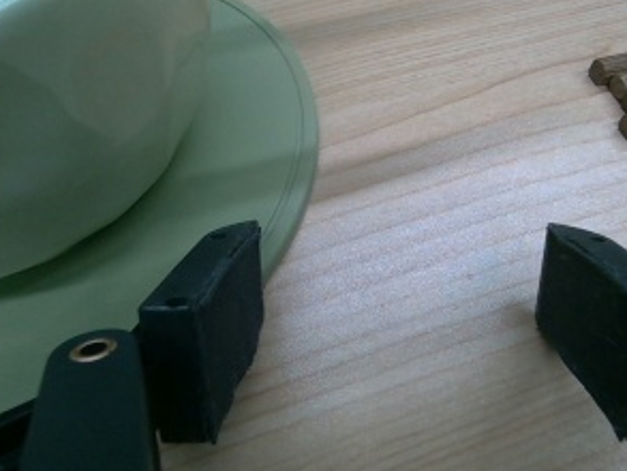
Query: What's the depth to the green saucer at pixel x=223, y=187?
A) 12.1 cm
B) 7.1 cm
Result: A) 12.1 cm
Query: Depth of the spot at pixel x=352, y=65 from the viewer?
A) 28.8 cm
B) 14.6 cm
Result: B) 14.6 cm
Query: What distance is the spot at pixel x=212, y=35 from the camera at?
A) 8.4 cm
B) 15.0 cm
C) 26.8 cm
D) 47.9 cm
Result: B) 15.0 cm
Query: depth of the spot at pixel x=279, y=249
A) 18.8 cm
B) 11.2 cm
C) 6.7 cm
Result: B) 11.2 cm
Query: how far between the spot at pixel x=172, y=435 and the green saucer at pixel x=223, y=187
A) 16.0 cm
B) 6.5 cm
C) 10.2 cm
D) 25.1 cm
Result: B) 6.5 cm
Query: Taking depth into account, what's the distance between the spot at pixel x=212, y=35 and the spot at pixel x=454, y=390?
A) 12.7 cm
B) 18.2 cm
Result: A) 12.7 cm
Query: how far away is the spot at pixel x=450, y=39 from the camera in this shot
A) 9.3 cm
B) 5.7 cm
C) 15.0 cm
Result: C) 15.0 cm
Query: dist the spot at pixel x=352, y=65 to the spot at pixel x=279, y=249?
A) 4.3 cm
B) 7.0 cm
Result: B) 7.0 cm
